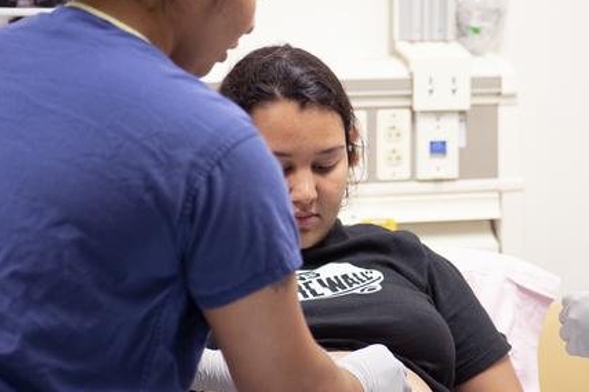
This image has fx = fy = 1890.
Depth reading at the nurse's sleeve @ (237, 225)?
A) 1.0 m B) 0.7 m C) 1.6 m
C)
